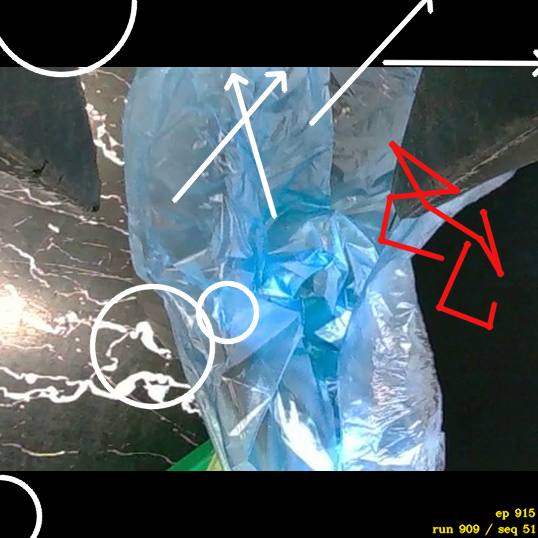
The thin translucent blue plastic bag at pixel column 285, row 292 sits 0.168 m from the camera.
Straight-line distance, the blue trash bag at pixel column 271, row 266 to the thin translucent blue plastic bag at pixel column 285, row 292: 0.010 m.
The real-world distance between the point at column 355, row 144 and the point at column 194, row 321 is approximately 0.107 m.
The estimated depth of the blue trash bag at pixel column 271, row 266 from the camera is 0.170 m.
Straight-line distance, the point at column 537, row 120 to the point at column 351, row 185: 0.122 m.
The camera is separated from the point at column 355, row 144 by 0.206 m.
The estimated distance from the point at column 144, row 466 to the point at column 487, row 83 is 0.396 m.
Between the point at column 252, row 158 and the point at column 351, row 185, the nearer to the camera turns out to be the point at column 252, row 158.
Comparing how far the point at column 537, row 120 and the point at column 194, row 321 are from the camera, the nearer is the point at column 537, row 120.
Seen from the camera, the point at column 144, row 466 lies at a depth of 0.411 m.
